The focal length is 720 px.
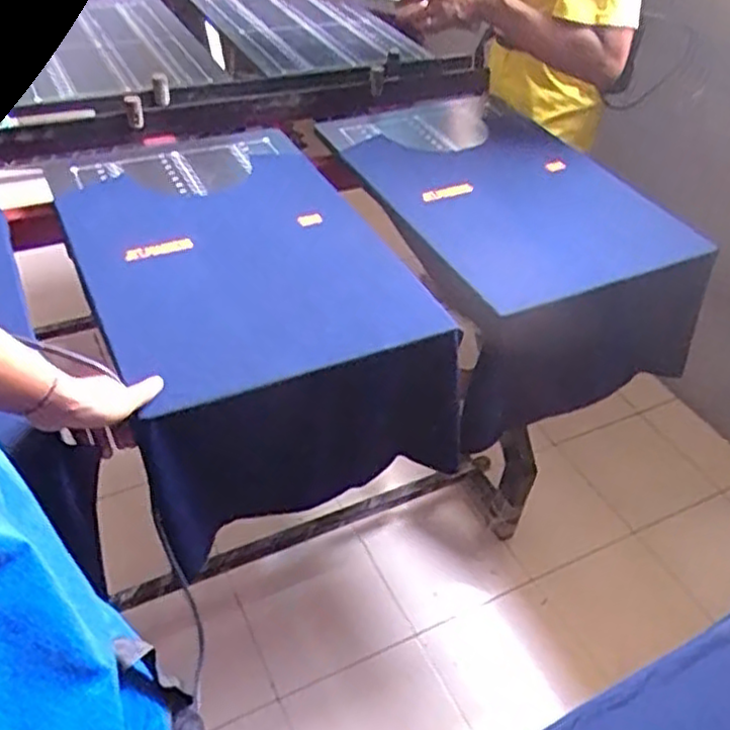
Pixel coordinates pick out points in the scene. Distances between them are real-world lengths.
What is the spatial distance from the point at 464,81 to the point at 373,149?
43.8 cm

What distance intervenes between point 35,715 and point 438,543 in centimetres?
148.4

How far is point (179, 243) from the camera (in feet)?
3.344

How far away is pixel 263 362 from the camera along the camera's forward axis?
86.8cm

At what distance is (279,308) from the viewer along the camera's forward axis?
37.49 inches

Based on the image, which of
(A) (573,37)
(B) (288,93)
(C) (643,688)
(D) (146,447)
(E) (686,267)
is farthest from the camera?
(B) (288,93)

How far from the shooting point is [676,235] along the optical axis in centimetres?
116.2

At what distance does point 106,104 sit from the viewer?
136.4 centimetres

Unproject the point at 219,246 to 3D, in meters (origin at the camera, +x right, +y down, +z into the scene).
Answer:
(-0.213, -0.174, 1.050)

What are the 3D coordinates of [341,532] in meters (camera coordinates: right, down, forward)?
(-0.058, 0.405, 1.737)

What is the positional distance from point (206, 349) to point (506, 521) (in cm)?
108.6

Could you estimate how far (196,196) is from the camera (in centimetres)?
114.7

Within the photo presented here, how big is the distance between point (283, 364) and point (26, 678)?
1.814 feet

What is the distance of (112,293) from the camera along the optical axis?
0.936 meters

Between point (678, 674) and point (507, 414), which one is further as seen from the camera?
point (507, 414)

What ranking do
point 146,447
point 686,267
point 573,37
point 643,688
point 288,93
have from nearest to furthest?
point 643,688 < point 146,447 < point 686,267 < point 573,37 < point 288,93

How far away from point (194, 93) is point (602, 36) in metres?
0.802

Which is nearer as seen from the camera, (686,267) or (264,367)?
(264,367)

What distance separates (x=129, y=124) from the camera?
1317mm

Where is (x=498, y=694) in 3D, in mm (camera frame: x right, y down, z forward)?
(300, 738, 1607)

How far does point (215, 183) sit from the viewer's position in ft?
3.927

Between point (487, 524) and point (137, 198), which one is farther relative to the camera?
point (487, 524)

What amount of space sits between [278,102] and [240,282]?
63.3 cm
